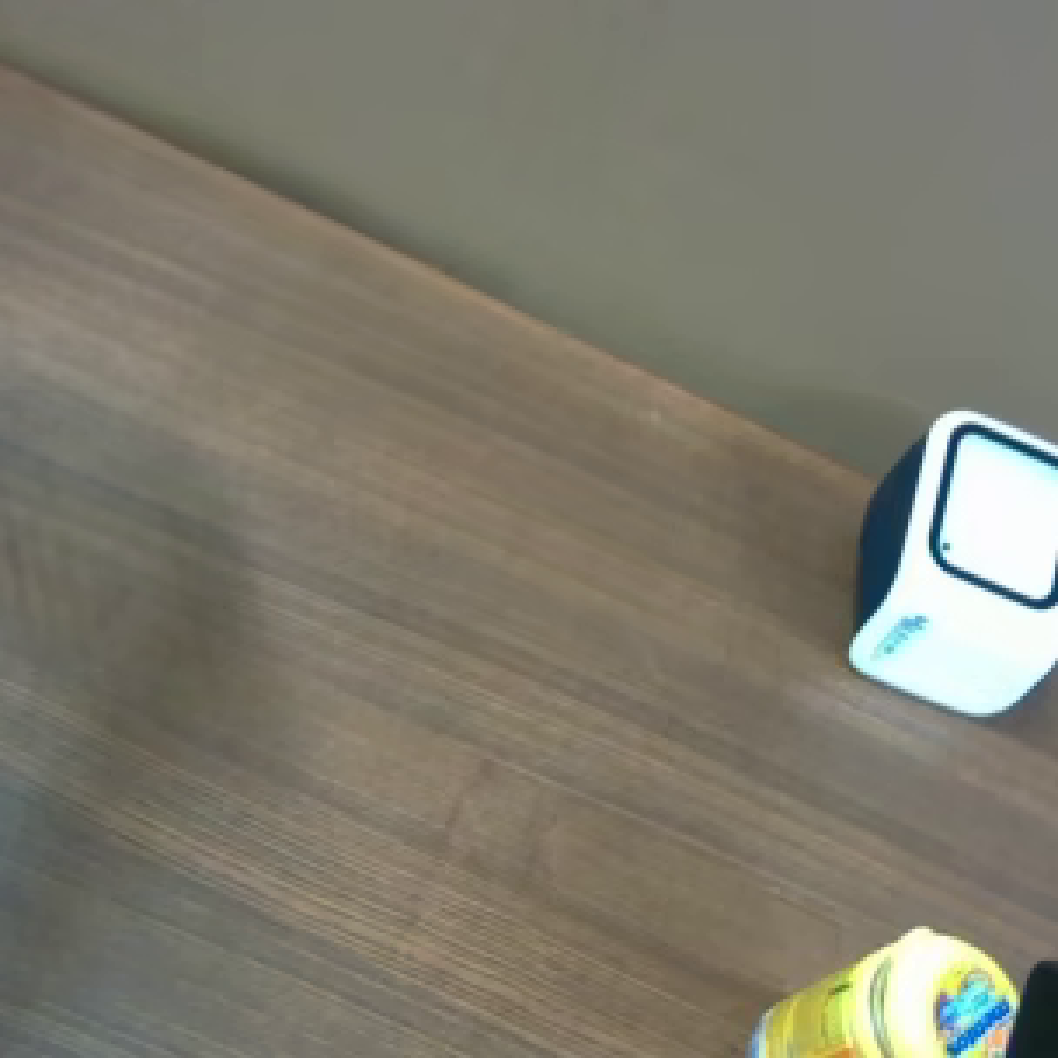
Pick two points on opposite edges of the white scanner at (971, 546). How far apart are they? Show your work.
Actual size: about 14.2 cm
Edge pixels: (940, 705), (996, 421)
Size in the image = sqrt((996 - 940)^2 + (705 - 421)^2) = 289 px
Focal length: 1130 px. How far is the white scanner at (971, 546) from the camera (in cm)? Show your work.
Depth = focal length * actual size / size in the image = 1130 * 14.2 / 289 = 55.5 cm
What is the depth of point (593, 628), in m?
0.531
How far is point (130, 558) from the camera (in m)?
0.483
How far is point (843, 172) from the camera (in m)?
0.546
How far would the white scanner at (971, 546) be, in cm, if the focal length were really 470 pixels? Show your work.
Depth = focal length * actual size / size in the image = 470 * 14.2 / 289 = 23.1 cm
